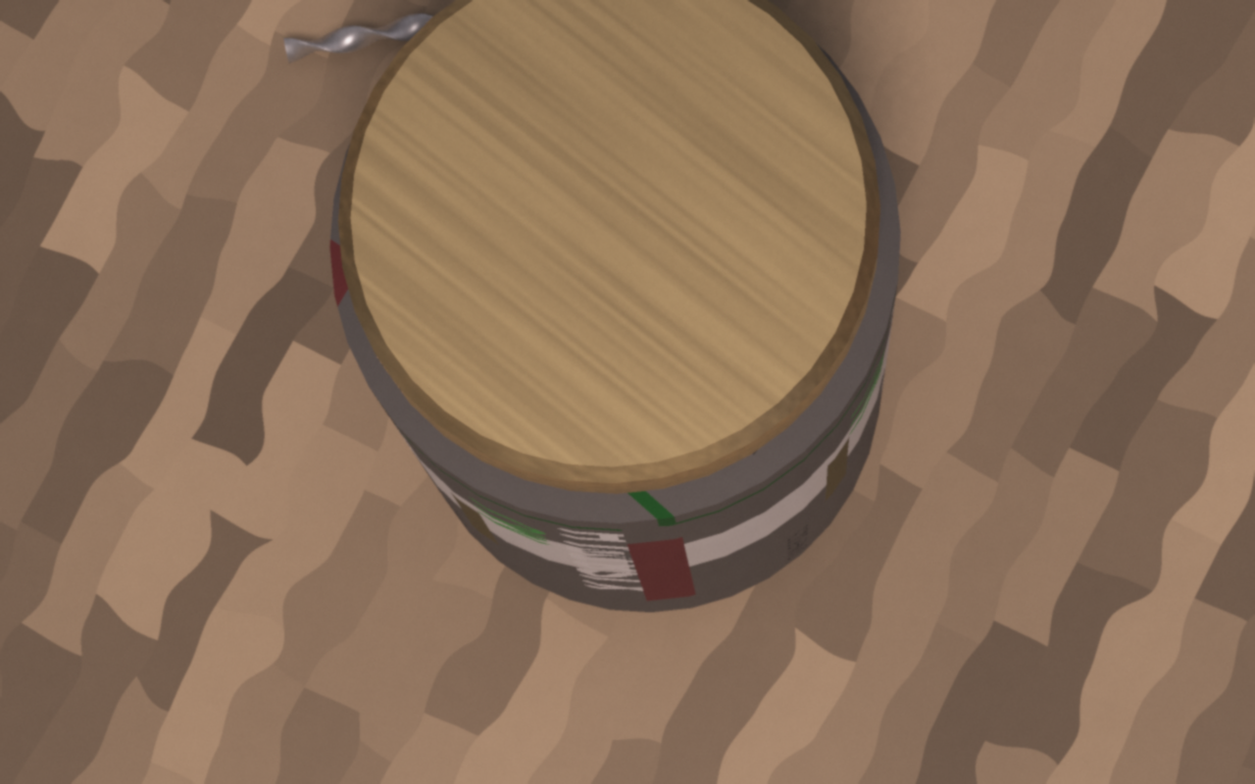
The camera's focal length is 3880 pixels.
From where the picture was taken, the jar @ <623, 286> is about 538 millimetres away.
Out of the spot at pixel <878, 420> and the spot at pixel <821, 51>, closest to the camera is the spot at pixel <821, 51>.
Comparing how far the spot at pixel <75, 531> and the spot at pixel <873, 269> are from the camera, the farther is the spot at pixel <75, 531>.
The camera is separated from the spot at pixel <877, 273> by 554 millimetres.
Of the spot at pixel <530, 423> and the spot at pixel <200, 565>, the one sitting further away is the spot at pixel <200, 565>.
